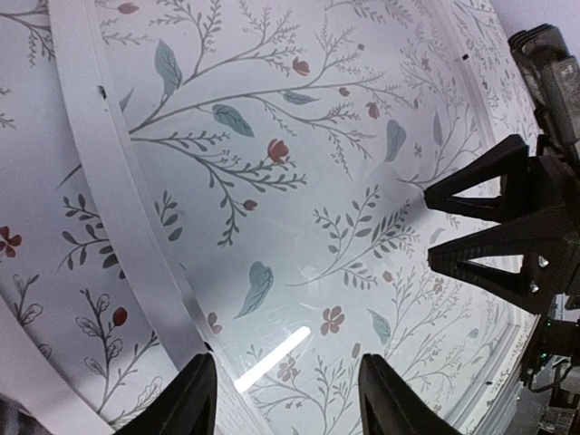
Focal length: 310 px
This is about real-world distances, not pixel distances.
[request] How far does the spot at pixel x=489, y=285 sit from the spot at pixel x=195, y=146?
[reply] 0.170 metres
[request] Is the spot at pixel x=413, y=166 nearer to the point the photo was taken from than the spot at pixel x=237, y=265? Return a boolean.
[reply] false
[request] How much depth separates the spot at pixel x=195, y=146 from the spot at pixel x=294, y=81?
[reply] 0.028 metres
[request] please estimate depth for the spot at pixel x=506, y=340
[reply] 0.281 metres
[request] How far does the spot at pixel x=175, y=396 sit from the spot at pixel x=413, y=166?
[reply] 0.195 metres
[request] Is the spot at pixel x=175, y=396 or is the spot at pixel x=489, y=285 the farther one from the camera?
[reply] the spot at pixel x=489, y=285
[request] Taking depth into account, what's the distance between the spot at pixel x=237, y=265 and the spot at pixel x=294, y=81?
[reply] 0.100 metres
